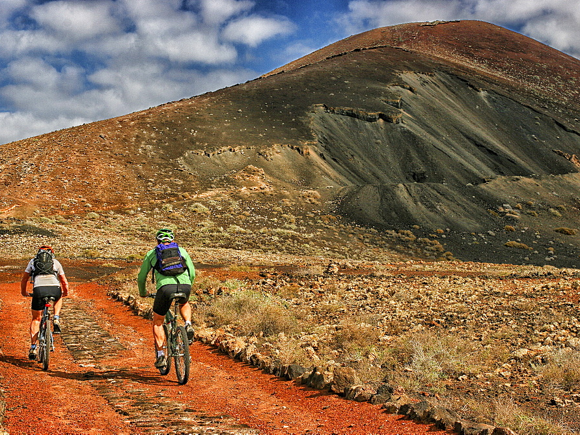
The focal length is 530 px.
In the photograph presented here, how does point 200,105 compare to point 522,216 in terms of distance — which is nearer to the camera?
point 522,216

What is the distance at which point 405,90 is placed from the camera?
73157mm

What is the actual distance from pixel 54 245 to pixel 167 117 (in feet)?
109

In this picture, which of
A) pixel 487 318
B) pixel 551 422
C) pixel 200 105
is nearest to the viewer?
pixel 551 422

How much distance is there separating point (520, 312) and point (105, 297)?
11.8 m

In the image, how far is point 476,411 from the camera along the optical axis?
5.71 meters

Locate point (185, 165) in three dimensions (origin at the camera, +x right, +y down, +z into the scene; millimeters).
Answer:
(-10086, -5011, 50676)

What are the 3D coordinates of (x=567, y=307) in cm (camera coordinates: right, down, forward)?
(708, 230, 1357)

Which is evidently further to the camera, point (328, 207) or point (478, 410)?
point (328, 207)

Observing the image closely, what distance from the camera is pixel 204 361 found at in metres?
8.66

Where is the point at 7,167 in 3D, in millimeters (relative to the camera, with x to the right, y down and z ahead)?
(-25315, -4464, 46525)

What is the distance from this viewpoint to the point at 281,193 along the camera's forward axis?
47120mm

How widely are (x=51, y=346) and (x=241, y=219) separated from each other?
3332 cm

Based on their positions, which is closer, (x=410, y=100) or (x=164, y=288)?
(x=164, y=288)

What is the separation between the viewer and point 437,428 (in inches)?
210

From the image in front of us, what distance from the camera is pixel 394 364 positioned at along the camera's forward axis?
7.90m

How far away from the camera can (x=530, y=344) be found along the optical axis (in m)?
9.28

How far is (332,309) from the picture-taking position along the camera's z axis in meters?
13.6

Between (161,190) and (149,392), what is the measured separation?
40.6m

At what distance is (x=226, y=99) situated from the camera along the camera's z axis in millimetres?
68071

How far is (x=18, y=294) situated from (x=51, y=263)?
953cm

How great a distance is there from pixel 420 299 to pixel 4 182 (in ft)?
133

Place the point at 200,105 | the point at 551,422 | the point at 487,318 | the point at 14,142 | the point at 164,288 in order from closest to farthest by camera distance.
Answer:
the point at 551,422, the point at 164,288, the point at 487,318, the point at 14,142, the point at 200,105
